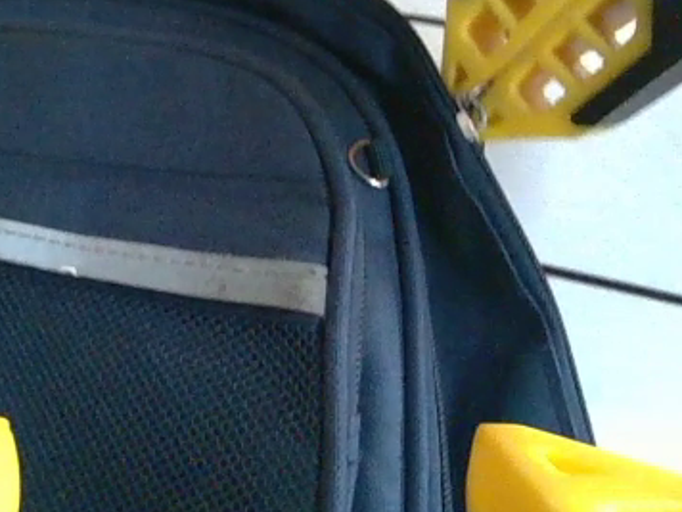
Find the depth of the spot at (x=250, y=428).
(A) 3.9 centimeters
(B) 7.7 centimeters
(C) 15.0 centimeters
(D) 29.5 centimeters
C

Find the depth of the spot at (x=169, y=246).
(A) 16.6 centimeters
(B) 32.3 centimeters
A

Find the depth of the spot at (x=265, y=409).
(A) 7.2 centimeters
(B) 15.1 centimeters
B

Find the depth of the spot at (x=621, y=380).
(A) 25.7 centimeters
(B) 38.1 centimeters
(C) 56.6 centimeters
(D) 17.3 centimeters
A

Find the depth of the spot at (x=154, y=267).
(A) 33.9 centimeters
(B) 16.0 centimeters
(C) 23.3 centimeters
B

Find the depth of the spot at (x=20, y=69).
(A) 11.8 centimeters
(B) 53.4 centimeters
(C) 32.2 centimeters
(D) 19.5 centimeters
D

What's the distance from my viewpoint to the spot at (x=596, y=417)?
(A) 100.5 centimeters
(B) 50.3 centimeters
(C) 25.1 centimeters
C

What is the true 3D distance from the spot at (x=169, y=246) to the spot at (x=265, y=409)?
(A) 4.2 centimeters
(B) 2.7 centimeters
A

